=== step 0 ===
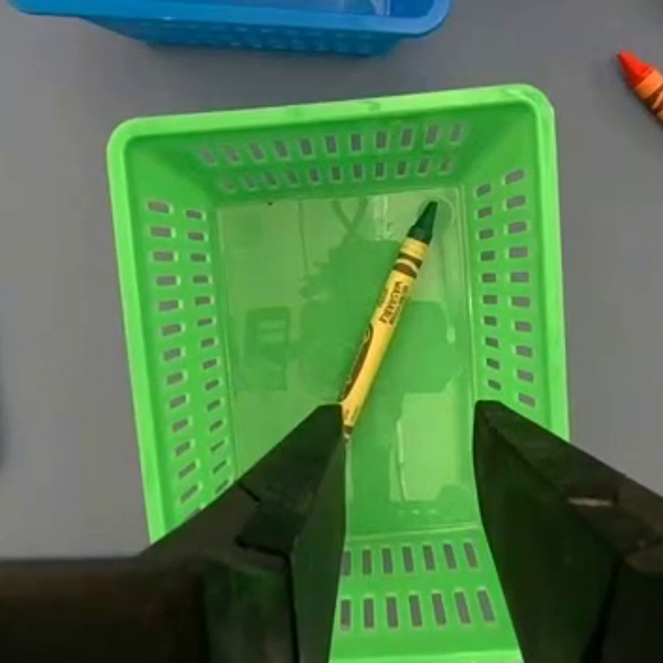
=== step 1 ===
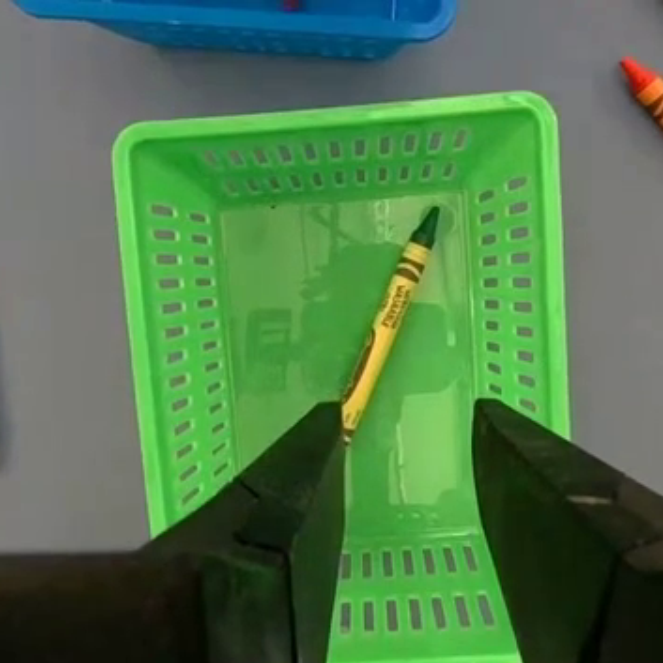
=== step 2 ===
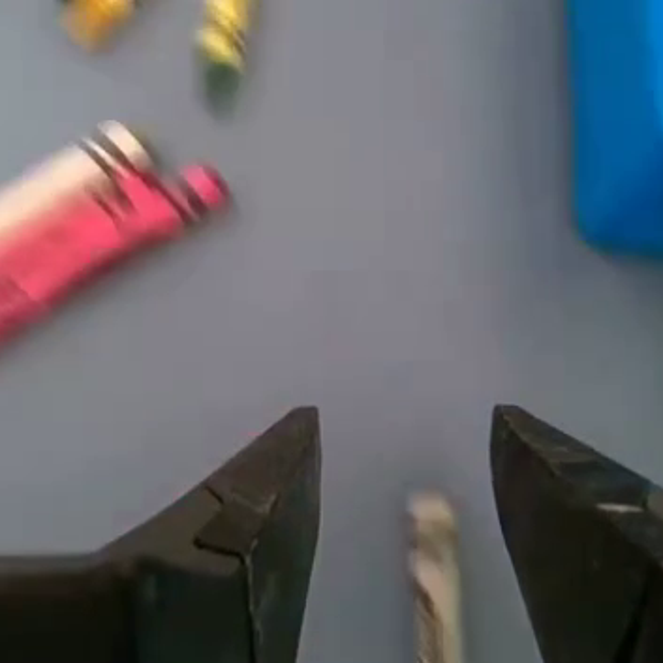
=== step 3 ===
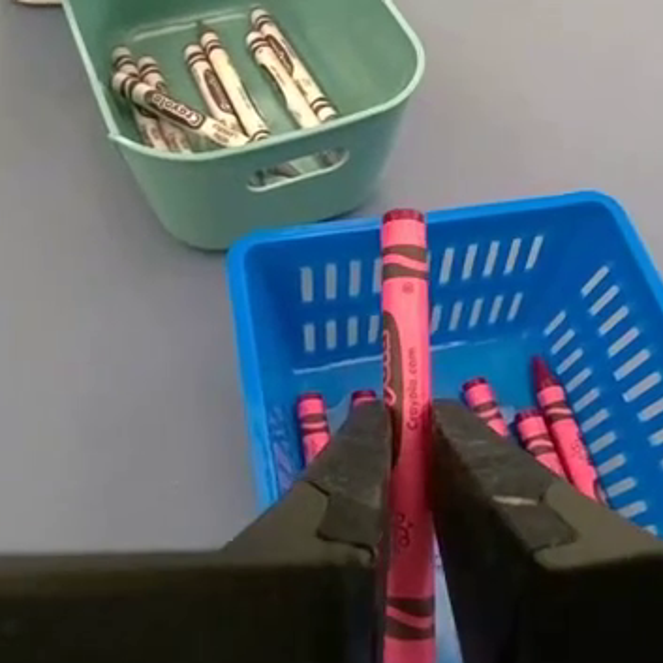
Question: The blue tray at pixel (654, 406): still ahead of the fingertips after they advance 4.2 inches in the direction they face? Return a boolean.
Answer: false

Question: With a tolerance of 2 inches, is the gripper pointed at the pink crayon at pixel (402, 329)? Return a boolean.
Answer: true

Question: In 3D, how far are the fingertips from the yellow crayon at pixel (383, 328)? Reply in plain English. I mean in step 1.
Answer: 3.9 inches in a straight line.

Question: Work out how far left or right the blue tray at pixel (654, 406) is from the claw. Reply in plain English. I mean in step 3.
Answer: 2.8 inches right, approximately.

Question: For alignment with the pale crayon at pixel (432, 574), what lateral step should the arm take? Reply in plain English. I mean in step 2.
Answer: Roughly 0.3 inches right.

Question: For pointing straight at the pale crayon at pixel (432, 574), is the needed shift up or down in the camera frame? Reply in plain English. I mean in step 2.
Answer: That's a move down.

